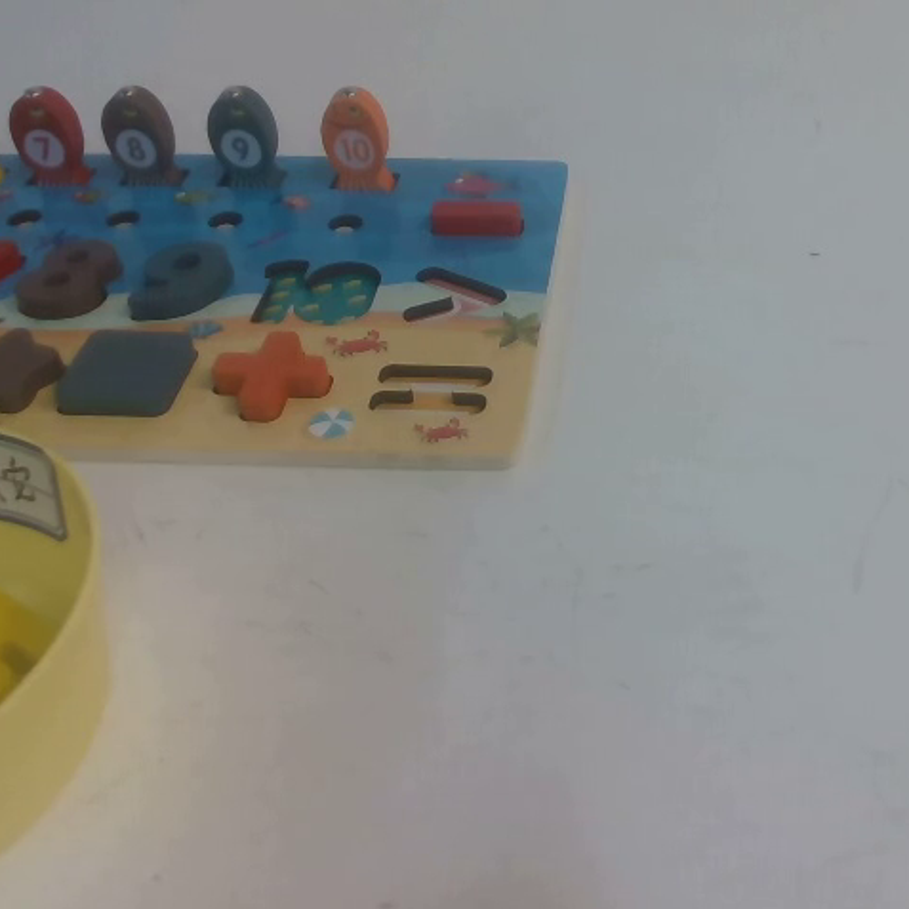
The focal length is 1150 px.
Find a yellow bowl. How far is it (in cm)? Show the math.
Location: (39, 624)
Edge pixels: (49, 454), (49, 803)
Span in the image = 803 - 454 = 349 px
Physical span: about 7.8 cm
Distance = focal length * physical span / span in the image = 1150 * 7.8 / 349 = 25.7 cm
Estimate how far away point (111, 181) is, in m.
0.449
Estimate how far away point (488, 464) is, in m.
0.330
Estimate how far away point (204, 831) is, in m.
0.248
